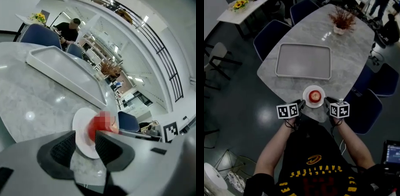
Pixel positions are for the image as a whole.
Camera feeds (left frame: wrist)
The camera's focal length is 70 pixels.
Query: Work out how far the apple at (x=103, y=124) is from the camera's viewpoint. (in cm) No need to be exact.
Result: Depth: 14 centimetres.
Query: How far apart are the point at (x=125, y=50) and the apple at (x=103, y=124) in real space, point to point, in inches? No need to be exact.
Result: 183 inches
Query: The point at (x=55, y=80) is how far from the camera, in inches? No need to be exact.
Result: The camera is 7 inches from the point at (x=55, y=80).
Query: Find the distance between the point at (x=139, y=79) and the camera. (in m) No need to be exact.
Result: The depth is 4.25 metres.
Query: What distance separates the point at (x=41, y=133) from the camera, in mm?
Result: I'd say 79 millimetres.
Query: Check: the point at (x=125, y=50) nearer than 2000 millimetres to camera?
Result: no
